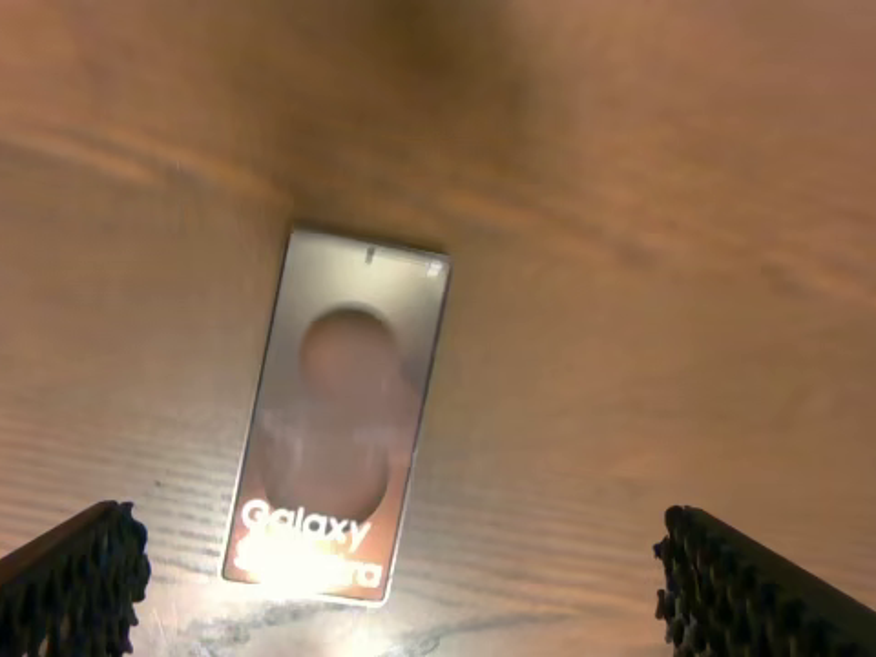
Looking at the gripper, is the phone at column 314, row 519 off to its left or its right?
Answer: left
Tool tip moves 0.06 m along its heading. Still short of the phone afterwards? True or false?
Answer: true
